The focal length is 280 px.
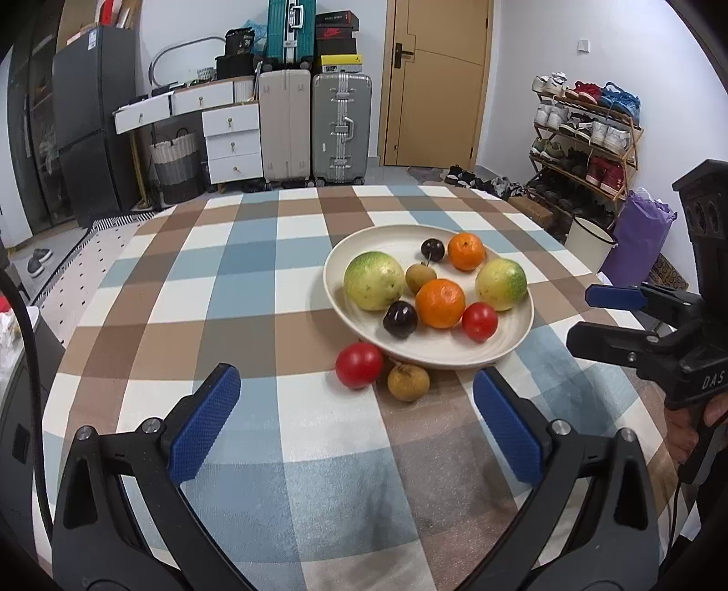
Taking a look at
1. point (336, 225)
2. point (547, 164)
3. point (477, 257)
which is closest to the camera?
point (477, 257)

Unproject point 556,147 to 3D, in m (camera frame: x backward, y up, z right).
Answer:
(-1.491, 1.026, 1.483)

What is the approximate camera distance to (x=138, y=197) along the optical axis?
72.70 inches

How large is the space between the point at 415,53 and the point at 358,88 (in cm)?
105.7

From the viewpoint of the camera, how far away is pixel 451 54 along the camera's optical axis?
6.589 ft

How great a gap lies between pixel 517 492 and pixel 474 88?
3.34 meters

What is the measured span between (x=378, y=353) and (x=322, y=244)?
0.23 metres

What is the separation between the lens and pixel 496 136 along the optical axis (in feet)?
8.11

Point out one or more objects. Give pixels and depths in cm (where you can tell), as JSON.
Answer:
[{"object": "brown longan", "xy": [408, 383], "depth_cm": 20.7}, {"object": "cream plate", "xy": [514, 338], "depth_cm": 25.1}, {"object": "shoe rack", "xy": [587, 136]}, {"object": "red tomato", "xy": [479, 320], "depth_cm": 25.3}, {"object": "checked tablecloth", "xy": [255, 282], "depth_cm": 33.4}]

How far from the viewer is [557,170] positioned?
149.8 centimetres

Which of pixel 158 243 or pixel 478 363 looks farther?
pixel 158 243

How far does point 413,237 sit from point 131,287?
0.42 meters

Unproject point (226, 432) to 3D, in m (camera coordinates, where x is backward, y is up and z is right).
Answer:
(-0.184, -0.118, -0.104)

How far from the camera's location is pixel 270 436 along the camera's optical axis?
0.617 ft

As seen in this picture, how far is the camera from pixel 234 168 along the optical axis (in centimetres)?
192.9

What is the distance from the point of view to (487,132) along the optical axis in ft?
8.60

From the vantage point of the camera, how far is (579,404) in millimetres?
203

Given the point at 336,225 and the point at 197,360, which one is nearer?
the point at 197,360
